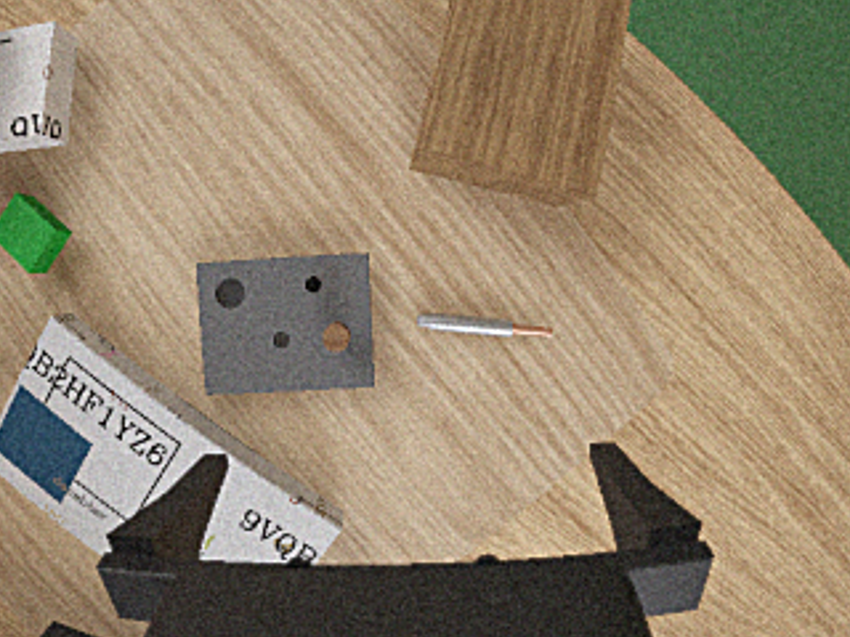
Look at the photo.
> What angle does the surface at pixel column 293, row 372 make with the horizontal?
0 deg
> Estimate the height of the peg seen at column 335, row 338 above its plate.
0.015 m
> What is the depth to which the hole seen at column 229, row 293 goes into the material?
0.006 m
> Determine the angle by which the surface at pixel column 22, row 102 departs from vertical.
90 deg
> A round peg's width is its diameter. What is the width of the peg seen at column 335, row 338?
0.010 m
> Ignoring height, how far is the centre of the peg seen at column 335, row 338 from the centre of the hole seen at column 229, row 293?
0.047 m
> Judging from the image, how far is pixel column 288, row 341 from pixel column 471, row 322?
0.075 m
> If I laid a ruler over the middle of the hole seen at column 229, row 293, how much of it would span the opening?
0.012 m
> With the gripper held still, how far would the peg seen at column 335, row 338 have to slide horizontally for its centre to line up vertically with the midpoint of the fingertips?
0.032 m
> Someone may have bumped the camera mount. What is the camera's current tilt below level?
83 deg
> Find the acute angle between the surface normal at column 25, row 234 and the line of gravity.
0 deg
